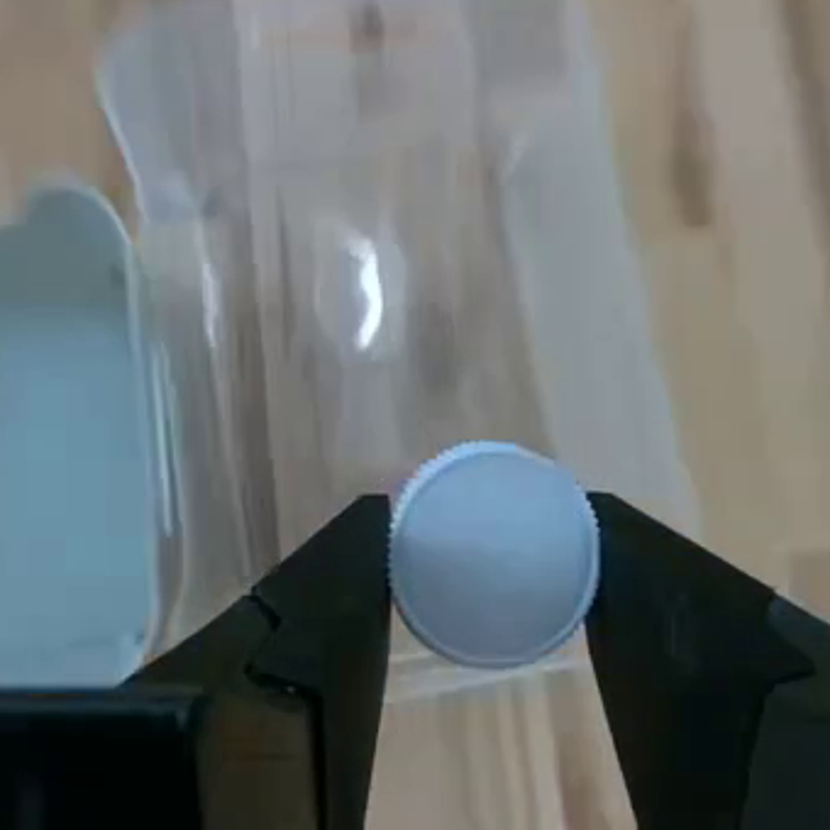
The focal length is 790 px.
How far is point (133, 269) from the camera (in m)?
0.264
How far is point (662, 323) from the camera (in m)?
0.302
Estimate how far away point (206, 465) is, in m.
0.283
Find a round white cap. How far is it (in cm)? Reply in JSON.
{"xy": [491, 552], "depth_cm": 10.0}
